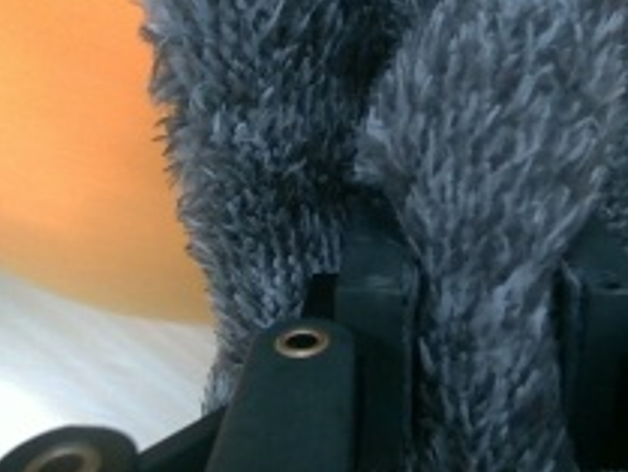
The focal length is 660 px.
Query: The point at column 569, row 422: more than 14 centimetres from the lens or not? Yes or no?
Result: No
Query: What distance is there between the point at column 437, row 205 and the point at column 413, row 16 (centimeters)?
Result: The distance separating the point at column 437, row 205 and the point at column 413, row 16 is roughly 2.2 centimetres.
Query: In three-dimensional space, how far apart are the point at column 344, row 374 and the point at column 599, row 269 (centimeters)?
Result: Taking depth into account, the point at column 344, row 374 and the point at column 599, row 269 are 3.1 centimetres apart.
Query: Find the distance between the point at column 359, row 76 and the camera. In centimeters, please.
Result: The point at column 359, row 76 has a depth from the camera of 8.2 centimetres.
